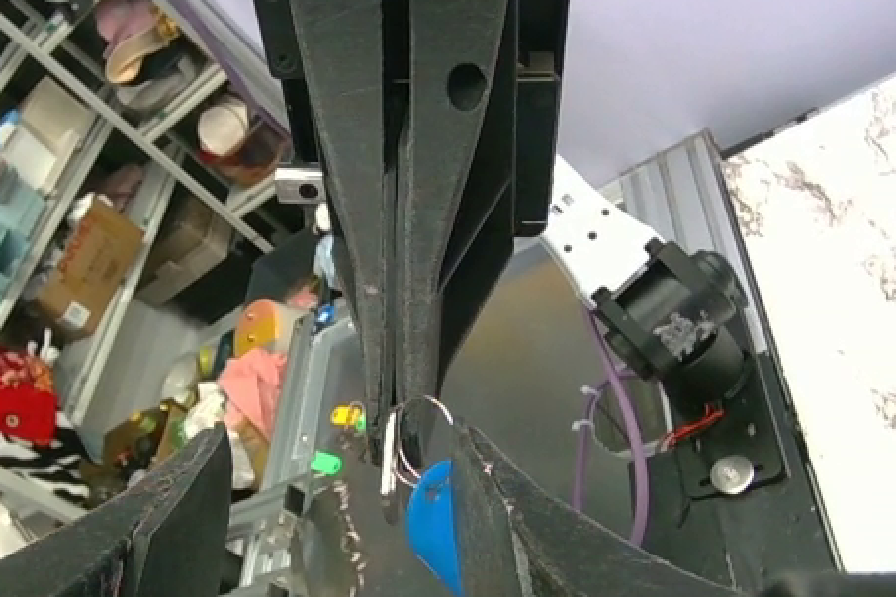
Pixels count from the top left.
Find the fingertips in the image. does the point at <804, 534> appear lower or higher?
lower
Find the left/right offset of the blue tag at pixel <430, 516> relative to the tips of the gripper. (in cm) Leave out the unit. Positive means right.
+1.9
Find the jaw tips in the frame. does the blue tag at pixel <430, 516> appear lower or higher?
lower
